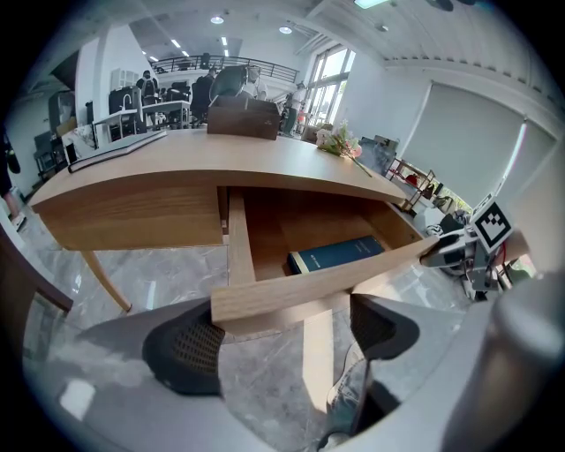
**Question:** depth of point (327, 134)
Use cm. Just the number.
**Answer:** 39.1

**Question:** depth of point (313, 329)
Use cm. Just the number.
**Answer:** 39.1

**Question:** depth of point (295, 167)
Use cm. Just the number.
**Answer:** 14.9

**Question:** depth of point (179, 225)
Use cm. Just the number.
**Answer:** 15.2

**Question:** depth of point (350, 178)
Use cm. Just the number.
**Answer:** 18.4

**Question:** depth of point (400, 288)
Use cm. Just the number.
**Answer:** 58.1

